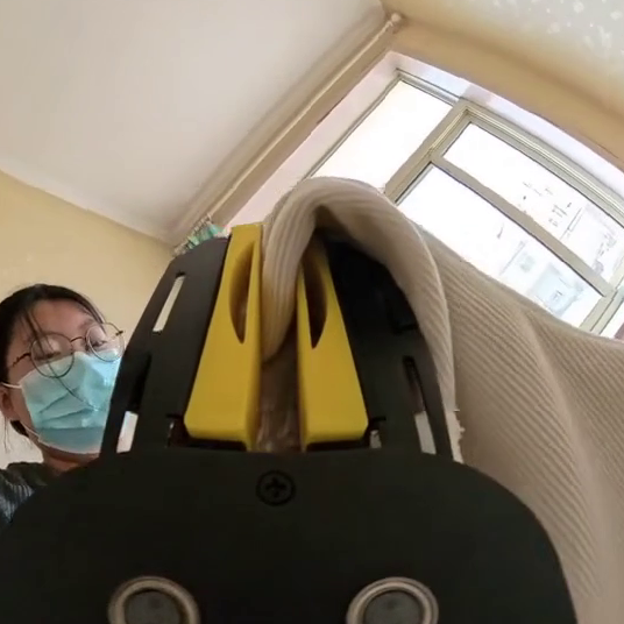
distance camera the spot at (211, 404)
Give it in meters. I'd estimate 0.068 meters.
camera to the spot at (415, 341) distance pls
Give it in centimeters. Looks like 8.2 centimeters.
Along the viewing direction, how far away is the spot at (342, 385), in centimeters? Around 7.4 centimeters.
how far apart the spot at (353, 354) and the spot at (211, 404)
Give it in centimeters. Best guess: 3.4 centimeters.
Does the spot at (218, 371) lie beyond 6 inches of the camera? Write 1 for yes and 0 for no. 0
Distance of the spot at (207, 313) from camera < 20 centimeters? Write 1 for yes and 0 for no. 1
